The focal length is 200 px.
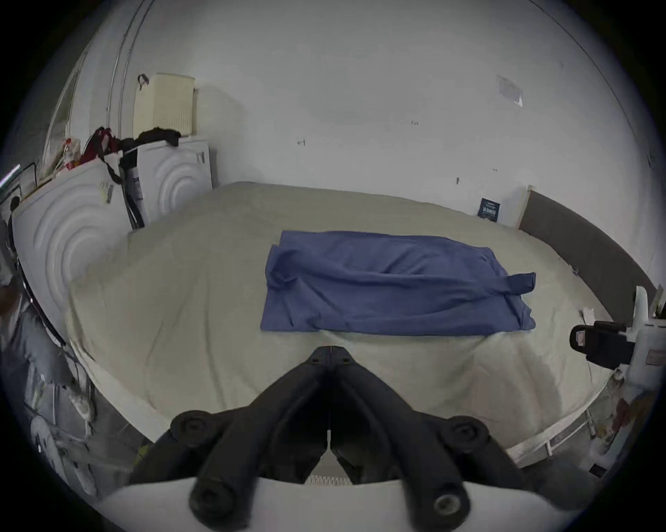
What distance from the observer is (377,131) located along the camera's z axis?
3.065 ft

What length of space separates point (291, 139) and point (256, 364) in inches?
47.52

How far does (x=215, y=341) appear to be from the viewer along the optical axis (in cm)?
22.9

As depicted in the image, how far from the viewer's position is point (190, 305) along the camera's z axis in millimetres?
273

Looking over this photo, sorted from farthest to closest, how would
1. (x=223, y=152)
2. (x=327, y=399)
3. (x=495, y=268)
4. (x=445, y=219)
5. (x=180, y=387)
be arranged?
(x=223, y=152) > (x=445, y=219) > (x=495, y=268) > (x=180, y=387) > (x=327, y=399)

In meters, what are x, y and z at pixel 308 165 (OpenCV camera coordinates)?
(-0.150, -0.621, 1.090)

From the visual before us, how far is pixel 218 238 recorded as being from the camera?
45.7cm

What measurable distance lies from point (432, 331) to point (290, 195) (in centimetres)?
79.3

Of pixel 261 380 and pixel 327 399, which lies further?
pixel 261 380

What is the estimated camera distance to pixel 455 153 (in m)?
0.918

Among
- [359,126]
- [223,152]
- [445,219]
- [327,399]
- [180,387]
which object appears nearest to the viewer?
[327,399]

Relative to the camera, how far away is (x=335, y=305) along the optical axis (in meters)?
0.300

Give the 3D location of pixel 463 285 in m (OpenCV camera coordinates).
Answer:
(0.273, 0.039, 0.353)

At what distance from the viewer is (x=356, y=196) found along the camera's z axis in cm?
95.1

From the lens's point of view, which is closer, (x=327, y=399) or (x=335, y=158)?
(x=327, y=399)

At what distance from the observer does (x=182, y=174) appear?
2.561 feet

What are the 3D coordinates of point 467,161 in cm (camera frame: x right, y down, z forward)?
(83.6, -66.1, 92.6)

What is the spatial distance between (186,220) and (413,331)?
754 mm

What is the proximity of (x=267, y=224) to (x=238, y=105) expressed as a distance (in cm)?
107.0

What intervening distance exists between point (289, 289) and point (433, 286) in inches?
10.55

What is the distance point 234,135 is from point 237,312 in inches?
50.91

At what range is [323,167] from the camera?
42.92 inches

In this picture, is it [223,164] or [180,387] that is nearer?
[180,387]
